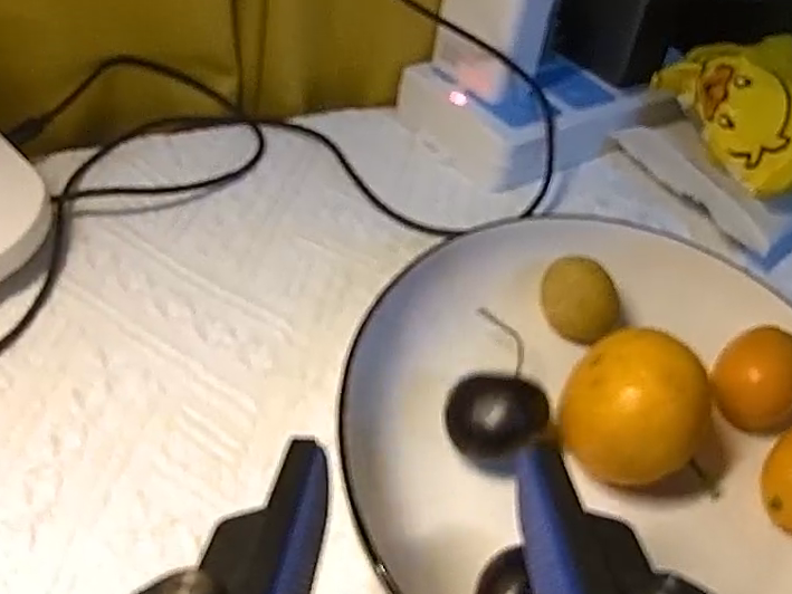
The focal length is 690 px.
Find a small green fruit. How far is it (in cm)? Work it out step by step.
Pixel: (580, 296)
Edge pixels: (544, 316), (614, 282)
Apparent size = √((614 - 544)² + (316 - 282)²) = 78 px
Actual size ≈ 2.6 cm
Distance from the camera = focal length × actual size / apparent size = 690 × 2.6 / 78 = 23.0 cm
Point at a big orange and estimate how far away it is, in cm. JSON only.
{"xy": [636, 402], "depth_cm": 16.3}
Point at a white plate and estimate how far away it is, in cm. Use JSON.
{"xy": [457, 285], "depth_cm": 21.0}
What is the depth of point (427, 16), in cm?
26.1
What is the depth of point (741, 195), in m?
0.288
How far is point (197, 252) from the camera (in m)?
0.234
